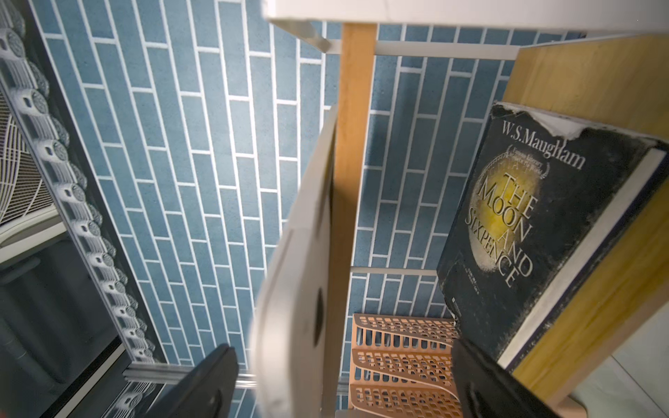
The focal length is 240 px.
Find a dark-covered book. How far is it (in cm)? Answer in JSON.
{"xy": [565, 177], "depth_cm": 15.6}
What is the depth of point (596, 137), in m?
0.14
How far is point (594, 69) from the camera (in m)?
0.16
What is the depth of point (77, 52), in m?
0.38
